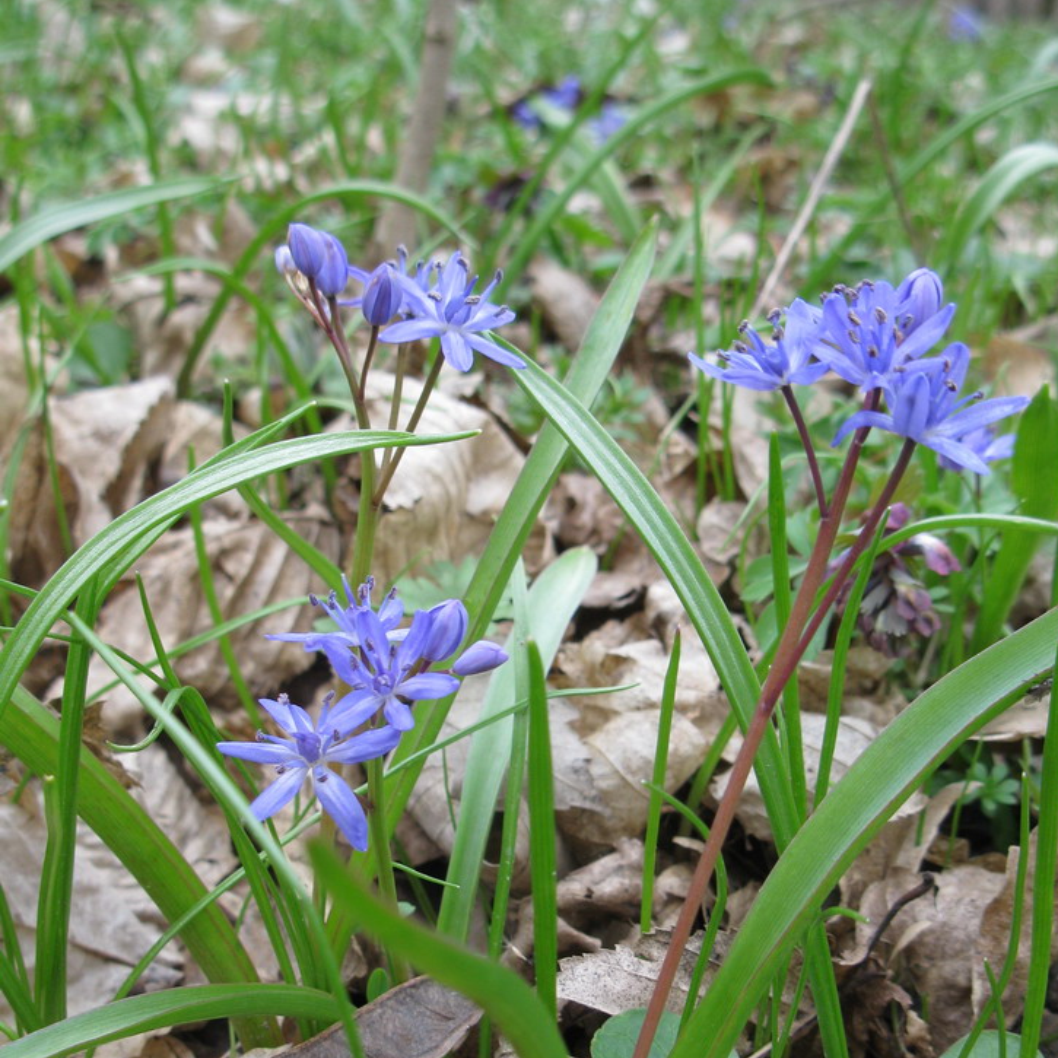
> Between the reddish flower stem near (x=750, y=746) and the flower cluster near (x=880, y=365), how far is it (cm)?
5.0 centimeters
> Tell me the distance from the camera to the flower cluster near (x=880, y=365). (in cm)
19.7 centimeters
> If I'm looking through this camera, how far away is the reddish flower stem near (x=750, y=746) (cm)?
20.3 centimeters
